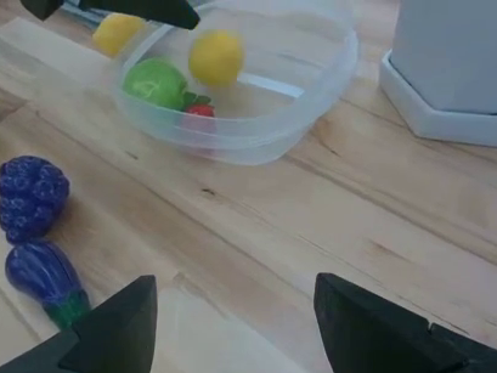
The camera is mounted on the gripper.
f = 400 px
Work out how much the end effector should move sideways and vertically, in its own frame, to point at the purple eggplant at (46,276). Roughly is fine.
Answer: Left 102 mm; down 58 mm
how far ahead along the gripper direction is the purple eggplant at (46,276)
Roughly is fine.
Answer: Around 113 mm
